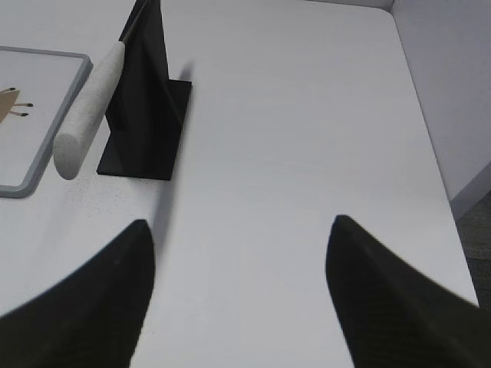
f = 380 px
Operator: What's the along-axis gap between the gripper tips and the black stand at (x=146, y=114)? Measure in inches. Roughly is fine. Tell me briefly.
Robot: Close to 11 inches.
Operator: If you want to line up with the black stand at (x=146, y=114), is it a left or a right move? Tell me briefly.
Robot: Easy: left.
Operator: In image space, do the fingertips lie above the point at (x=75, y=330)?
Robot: Yes.
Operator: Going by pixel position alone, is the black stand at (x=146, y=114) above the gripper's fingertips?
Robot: Yes.
